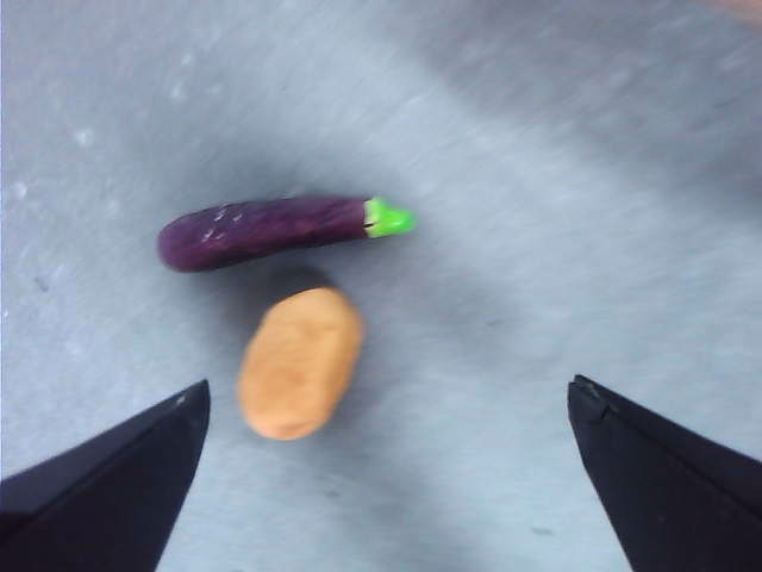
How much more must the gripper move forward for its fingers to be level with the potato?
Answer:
15.3 centimetres
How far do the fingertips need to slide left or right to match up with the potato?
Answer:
5.0 centimetres left
